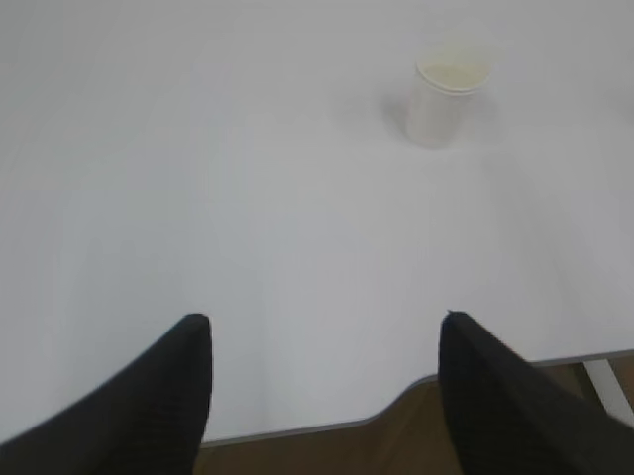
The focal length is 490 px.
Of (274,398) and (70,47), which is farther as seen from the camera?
(70,47)

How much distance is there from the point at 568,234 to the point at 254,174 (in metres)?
0.28

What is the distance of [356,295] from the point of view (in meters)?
0.38

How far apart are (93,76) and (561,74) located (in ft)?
1.73

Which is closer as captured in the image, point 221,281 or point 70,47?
point 221,281

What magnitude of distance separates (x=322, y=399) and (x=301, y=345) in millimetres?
39

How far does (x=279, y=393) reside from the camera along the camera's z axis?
326 millimetres

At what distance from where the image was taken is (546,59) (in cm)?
60.2

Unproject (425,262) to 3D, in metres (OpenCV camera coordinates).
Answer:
(0.089, 0.034, 0.399)

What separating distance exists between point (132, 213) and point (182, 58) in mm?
217

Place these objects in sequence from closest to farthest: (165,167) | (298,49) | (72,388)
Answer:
1. (72,388)
2. (165,167)
3. (298,49)

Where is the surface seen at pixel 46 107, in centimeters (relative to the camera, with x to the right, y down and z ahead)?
(-26.0, -11.0, 47.2)

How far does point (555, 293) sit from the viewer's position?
39.4 cm

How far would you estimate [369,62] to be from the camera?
1.867ft

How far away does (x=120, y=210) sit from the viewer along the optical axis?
0.41 m

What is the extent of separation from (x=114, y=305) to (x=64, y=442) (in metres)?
0.31

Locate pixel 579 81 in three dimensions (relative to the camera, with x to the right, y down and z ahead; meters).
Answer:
(0.309, -0.165, 0.580)

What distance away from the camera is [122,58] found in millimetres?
529

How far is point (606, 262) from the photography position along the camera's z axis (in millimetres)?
418

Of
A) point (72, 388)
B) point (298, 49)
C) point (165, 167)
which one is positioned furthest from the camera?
point (298, 49)

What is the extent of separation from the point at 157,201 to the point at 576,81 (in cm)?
49.3

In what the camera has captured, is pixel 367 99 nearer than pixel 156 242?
No

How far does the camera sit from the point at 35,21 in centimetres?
55.7
